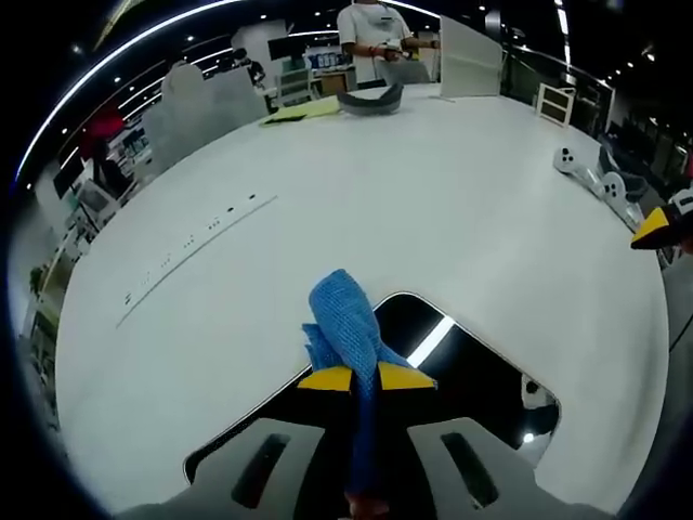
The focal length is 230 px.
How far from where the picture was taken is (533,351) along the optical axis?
11.9cm

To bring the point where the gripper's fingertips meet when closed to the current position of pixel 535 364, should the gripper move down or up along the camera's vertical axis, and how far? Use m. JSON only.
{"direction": "down", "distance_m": 0.018}

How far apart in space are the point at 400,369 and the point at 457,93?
101.6cm

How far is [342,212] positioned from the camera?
8.94 inches

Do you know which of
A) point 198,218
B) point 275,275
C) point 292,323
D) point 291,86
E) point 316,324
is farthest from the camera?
point 291,86

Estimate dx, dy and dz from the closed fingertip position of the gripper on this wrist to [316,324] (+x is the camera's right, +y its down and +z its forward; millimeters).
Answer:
(-22, -17, 2)

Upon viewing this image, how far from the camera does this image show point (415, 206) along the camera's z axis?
22.4cm

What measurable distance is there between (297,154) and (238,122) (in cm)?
54.7

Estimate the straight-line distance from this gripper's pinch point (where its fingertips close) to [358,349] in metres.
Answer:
0.021

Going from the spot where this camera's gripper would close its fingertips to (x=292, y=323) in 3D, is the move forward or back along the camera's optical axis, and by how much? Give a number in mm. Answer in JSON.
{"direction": "forward", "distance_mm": 30}

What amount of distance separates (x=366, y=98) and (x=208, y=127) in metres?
0.577

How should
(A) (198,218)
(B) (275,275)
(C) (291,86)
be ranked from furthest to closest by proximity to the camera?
(C) (291,86)
(A) (198,218)
(B) (275,275)

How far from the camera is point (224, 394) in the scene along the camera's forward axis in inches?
4.76

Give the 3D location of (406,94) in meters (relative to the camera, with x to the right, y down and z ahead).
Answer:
(0.180, -0.650, 0.682)

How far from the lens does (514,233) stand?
0.619ft

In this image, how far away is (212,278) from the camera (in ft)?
0.621

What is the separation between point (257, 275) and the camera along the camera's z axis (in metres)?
0.186

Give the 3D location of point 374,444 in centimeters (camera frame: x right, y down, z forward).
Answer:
(0.7, 8.2, 8.2)

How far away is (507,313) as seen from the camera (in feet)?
0.461

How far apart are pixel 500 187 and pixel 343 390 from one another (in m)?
0.285

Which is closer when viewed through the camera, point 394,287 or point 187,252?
point 394,287

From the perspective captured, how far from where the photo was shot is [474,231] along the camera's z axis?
195mm

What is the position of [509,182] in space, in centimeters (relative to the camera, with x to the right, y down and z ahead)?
(20.3, -11.3, 24.7)

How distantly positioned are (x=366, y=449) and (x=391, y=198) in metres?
0.220

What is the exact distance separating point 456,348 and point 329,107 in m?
0.704

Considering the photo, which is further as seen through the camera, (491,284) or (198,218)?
(198,218)
